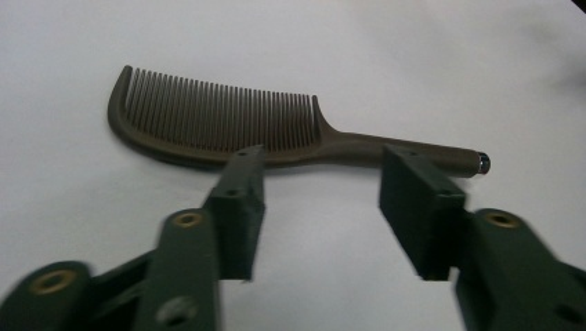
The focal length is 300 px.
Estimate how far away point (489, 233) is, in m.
0.07
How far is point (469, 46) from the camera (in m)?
0.29
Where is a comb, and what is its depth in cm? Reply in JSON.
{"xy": [221, 120], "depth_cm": 15.9}
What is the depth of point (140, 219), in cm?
12.6
